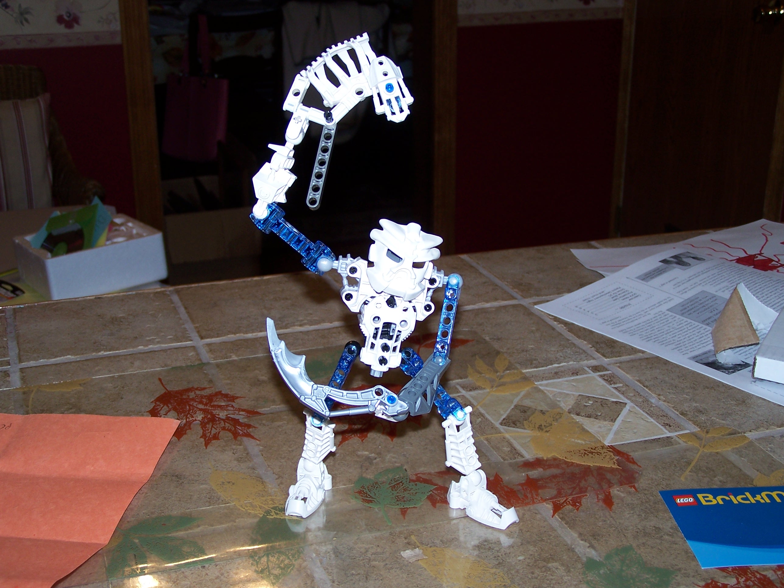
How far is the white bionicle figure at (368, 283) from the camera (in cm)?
67.5
